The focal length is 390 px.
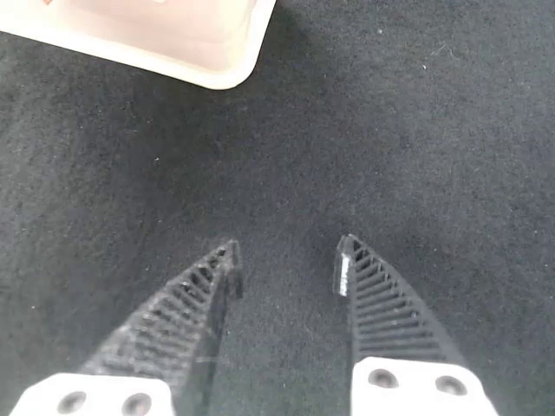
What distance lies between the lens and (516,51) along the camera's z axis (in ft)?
0.667

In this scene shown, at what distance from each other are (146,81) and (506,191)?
0.183m

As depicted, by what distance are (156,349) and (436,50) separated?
19.4cm

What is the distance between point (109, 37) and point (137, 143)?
0.056 meters

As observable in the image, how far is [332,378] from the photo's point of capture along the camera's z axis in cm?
17.5

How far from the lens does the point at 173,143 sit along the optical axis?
191mm

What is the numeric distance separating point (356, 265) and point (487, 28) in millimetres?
157

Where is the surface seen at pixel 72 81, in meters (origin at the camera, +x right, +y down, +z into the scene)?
(-0.099, -0.060, 0.196)

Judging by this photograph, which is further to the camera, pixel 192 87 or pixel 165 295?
pixel 192 87

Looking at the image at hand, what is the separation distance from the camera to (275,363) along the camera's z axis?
17.6 cm

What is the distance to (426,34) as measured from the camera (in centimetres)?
20.4

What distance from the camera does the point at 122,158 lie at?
0.190 metres

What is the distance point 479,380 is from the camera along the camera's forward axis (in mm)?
176

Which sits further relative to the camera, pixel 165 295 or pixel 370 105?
pixel 370 105

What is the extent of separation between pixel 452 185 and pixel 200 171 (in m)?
0.121

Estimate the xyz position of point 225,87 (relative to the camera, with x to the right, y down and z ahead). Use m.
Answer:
(-0.023, -0.057, 0.196)

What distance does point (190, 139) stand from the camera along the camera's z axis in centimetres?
19.2

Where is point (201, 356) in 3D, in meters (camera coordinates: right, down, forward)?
(-0.016, 0.034, 0.088)

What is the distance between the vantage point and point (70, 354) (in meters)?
0.174

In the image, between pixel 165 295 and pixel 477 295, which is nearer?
pixel 165 295

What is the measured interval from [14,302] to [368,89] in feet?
0.639
